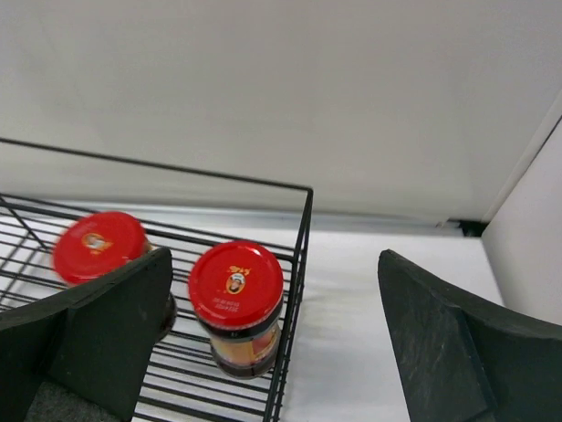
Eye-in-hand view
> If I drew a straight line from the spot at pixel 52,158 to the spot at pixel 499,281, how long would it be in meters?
0.754
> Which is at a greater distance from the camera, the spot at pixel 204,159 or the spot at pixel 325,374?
spot at pixel 204,159
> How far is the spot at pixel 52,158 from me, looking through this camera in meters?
0.589
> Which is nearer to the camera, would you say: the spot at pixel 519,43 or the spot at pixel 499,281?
spot at pixel 519,43
